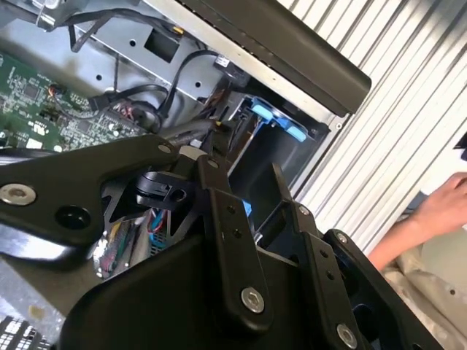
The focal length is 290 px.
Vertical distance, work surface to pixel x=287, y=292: 30 centimeters
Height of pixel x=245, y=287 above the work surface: 31 centimeters
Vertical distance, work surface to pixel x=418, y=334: 31 centimeters
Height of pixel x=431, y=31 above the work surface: 0 centimeters
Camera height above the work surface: 36 centimeters
